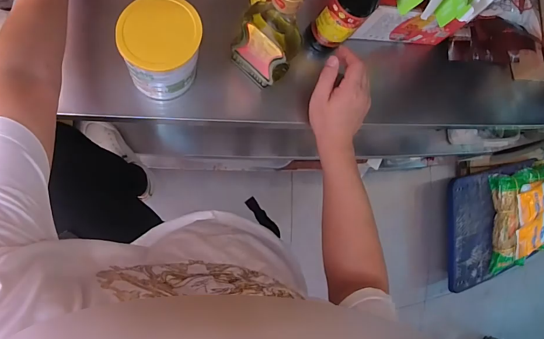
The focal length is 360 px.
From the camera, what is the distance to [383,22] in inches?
20.60

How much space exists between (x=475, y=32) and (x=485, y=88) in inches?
10.68

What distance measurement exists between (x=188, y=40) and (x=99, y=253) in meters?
0.27

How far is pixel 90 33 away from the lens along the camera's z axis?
22.18 inches

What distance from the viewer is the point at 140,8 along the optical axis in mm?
365

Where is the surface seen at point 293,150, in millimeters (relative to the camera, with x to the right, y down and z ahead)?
(63, -55, 1040)

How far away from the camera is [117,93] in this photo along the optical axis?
1.963ft

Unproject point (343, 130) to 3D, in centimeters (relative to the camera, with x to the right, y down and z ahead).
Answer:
(10.3, -5.2, 50.2)

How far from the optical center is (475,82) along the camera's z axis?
74.6cm

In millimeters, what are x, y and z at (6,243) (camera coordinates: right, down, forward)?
(-182, 63, 202)

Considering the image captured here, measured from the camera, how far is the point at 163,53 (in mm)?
378

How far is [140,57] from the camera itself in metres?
0.37

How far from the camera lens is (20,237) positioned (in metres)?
0.22

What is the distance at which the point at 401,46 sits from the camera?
0.63 m
